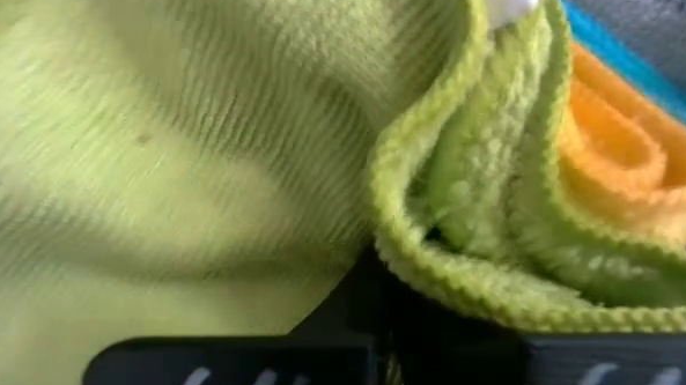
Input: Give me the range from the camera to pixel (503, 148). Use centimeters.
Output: Approximately 8.3 cm
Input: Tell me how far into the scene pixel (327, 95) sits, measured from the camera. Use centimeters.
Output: Approximately 9.9 cm
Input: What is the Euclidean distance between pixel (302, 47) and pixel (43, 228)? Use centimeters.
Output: Approximately 8.6 cm
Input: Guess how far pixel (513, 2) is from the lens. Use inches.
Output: Approximately 3.2 in
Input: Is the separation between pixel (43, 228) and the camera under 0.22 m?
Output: Yes
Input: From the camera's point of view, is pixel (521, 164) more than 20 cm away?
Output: No
